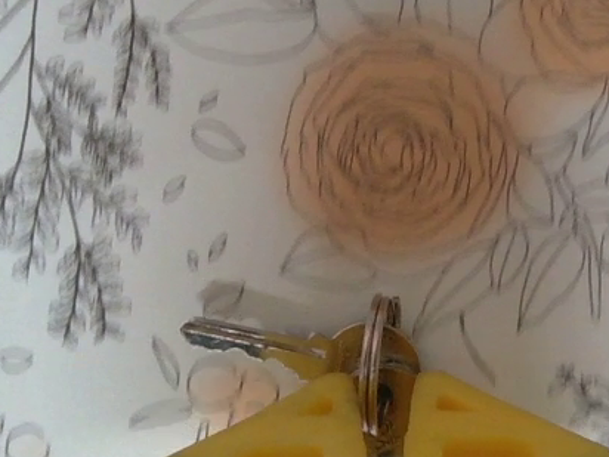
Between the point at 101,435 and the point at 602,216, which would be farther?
the point at 101,435

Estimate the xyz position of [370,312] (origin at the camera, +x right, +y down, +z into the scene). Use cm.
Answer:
(1.1, 1.4, 9.8)

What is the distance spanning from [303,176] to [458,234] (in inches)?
1.10

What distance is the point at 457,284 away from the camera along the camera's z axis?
0.095 m

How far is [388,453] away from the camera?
3.66 inches

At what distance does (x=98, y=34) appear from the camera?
10.4 cm

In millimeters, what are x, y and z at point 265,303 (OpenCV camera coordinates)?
(-6, 13, 102)

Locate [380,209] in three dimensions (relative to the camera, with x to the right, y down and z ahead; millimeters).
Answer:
(13, -3, 97)

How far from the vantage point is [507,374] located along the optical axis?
3.73 inches

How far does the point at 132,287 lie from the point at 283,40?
1.99 inches

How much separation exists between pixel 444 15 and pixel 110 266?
2.86 inches

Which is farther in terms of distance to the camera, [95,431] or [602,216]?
[95,431]

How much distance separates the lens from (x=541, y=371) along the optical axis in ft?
0.307

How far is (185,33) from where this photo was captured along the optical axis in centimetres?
10.1

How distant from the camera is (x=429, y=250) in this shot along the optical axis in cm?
9.6

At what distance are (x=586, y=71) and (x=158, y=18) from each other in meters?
0.074

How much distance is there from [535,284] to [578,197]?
16 millimetres

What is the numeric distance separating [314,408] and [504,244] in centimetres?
4.0

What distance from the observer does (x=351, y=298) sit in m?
0.099

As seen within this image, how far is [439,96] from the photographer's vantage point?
0.093 metres
